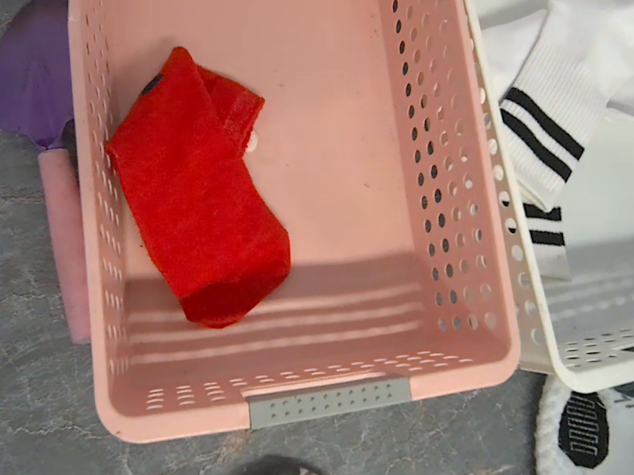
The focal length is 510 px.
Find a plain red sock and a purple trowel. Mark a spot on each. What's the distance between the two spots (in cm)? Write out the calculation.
Plain red sock: at (200, 191), depth ≈ 29.5 cm
Purple trowel: at (34, 81), depth ≈ 29.5 cm
Offset in the image plane ≈ 11.4 cm
Depth offset = 29.5 - 29.5 = 0.0 cm
Total distance = √(offset in the image plane² + depth offset²) = √(11.4² + 0.0²) = 11.4 cm
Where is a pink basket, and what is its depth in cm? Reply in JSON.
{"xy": [326, 399], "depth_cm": 23.9}
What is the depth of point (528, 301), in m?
0.278
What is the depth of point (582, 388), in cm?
26.7
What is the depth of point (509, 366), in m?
0.260
